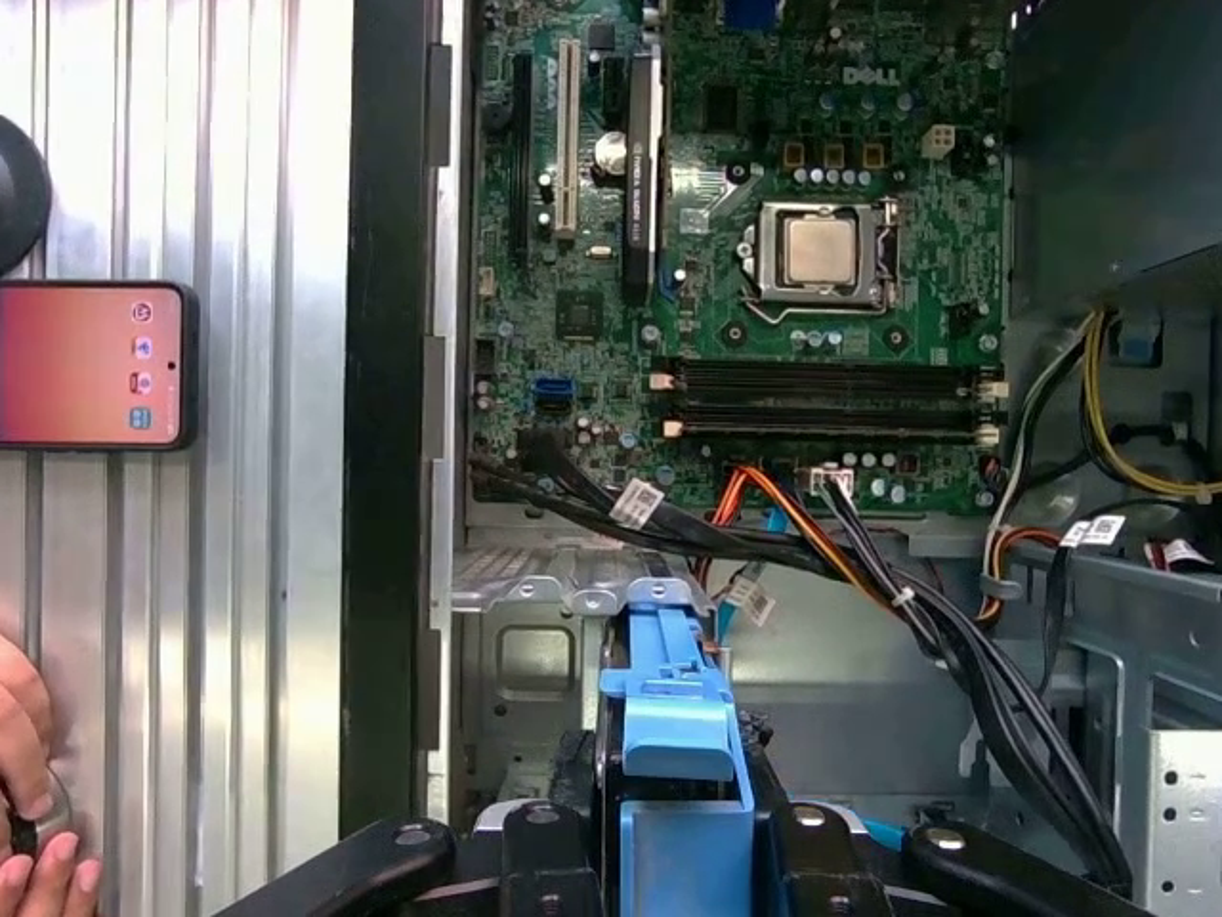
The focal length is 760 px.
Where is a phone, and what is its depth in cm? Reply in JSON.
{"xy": [96, 365], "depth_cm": 34.8}
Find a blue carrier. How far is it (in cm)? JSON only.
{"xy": [669, 713], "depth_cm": 12.2}
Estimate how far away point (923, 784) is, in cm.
36.9
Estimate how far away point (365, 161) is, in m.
0.188
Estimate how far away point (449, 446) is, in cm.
19.7
